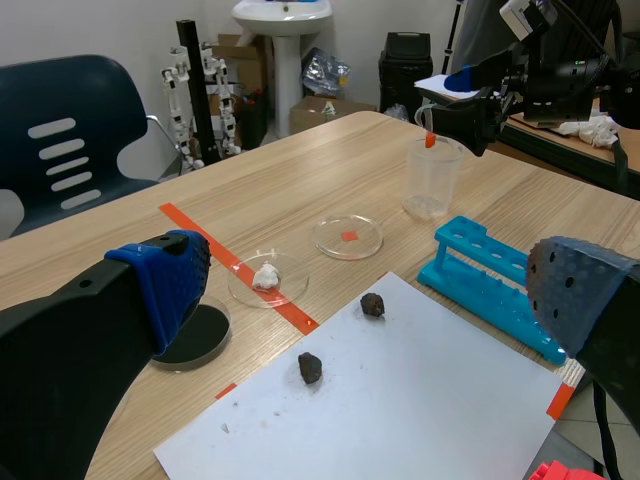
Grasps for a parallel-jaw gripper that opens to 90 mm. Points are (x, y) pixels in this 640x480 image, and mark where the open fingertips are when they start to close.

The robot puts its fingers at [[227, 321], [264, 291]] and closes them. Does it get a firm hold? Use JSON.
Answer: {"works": false, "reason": "misses"}

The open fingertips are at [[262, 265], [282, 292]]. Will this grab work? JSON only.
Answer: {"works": true}

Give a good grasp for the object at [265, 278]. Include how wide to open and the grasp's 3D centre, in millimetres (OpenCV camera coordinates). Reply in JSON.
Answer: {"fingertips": [[243, 282], [286, 278]], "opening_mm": 50, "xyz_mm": [-67, 38, 455]}

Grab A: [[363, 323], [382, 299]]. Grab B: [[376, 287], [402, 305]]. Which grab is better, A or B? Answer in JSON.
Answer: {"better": "A", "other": "misses"}

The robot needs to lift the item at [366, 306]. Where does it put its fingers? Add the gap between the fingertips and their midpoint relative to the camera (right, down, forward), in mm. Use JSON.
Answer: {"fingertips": [[362, 331], [378, 291]], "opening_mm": 61, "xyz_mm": [51, 67, 419]}

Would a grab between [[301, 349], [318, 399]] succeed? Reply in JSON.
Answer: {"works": true}

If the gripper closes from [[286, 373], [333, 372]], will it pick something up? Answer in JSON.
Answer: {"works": true}

